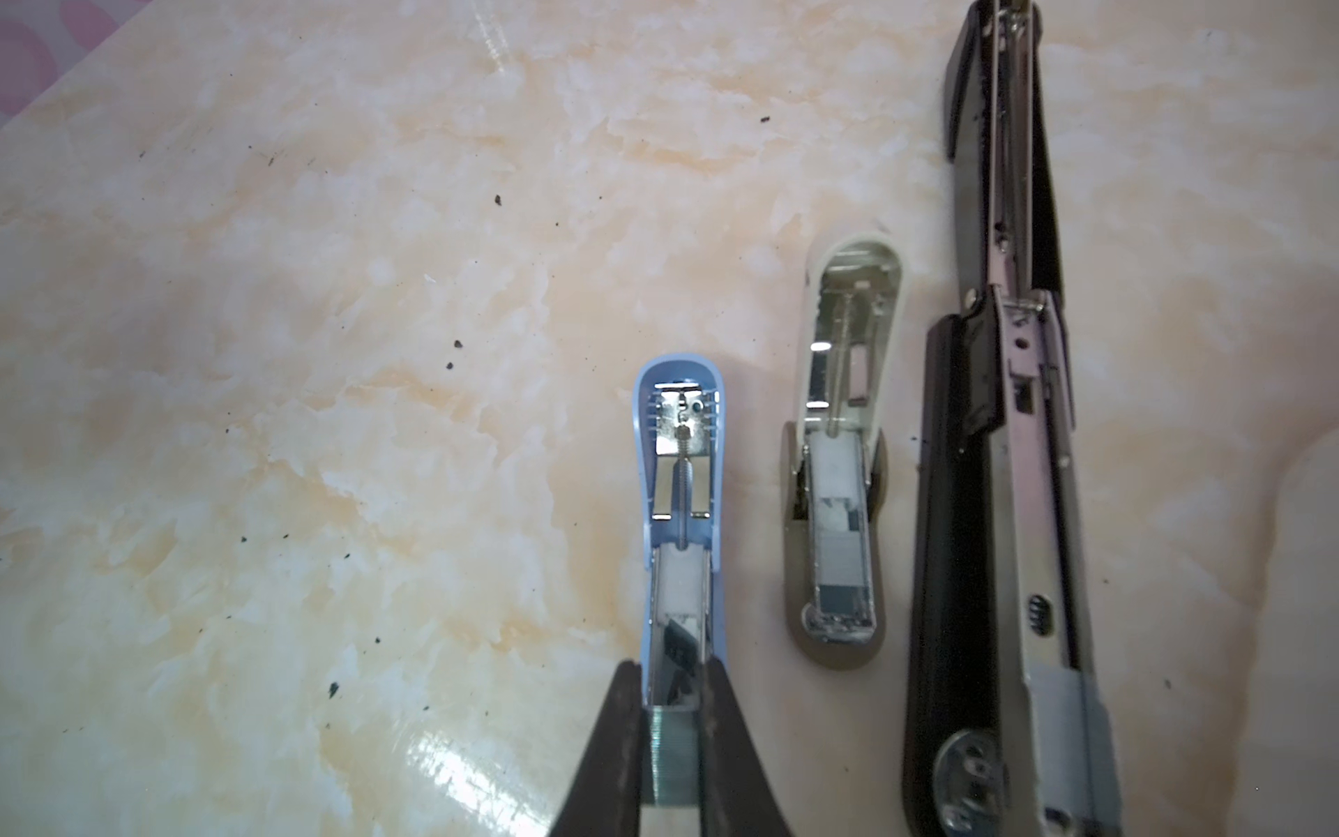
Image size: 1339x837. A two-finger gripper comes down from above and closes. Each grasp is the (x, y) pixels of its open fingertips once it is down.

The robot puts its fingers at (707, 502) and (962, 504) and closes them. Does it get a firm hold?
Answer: No

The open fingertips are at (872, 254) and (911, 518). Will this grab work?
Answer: Yes

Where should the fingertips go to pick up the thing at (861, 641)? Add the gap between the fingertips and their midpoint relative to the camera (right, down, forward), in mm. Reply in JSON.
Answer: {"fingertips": [[746, 500], [918, 508]], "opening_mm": 50, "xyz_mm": [50, 24, 143]}

